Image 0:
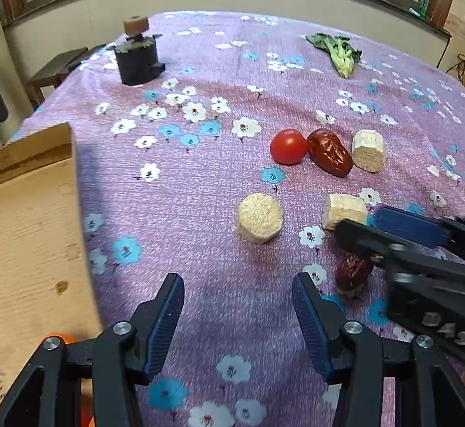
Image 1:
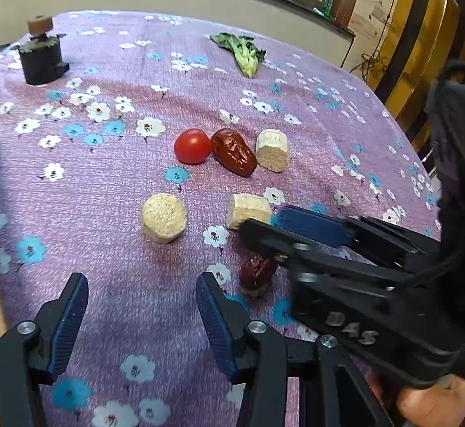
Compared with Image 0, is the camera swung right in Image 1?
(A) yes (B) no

(A) yes

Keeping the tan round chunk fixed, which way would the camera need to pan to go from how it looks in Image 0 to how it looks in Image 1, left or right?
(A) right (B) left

(A) right

